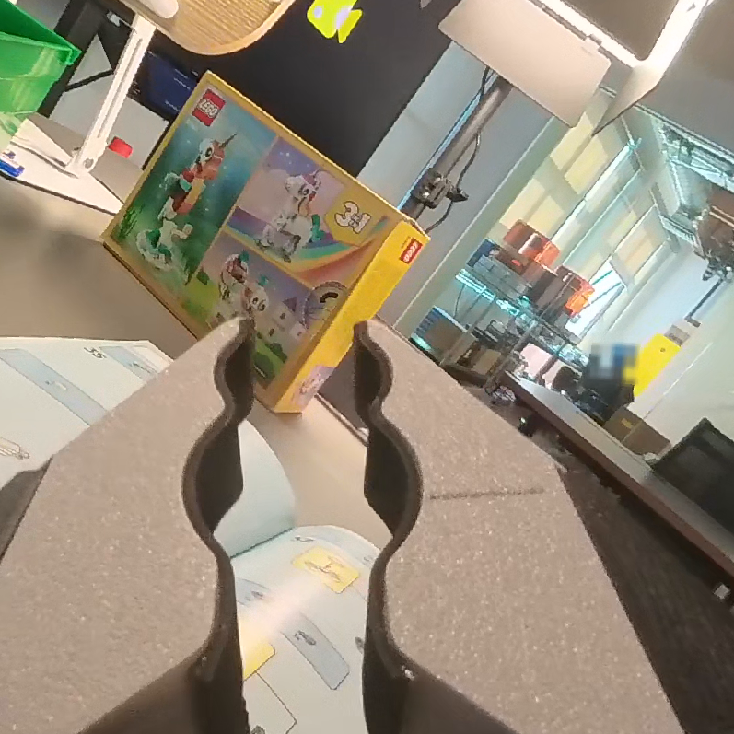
Question: Check whether the surface at column 725, row 103 lies at a greater depth than the surface at column 222, row 418.
Answer: Yep

Question: Check whether the surface at column 410, row 431 lies at a greater depth than the surface at column 22, row 27.
Answer: Nope

Question: Check whether the surface at column 244, row 255 lies at a greater depth than the surface at column 223, row 502.
Answer: Yep

Question: Looking at this photo, what's the depth of the surface at column 25, row 367? Measure in cm. Digits only.
Answer: 26.6

Question: How much distance lies between the surface at column 223, row 502 and the surface at column 22, row 27, point to point? Measure in cm. Digits only.
Answer: 50.0

Question: What's the distance between the surface at column 25, row 367 and the surface at column 725, row 103? Measure in cm. Digits only.
Answer: 559.2

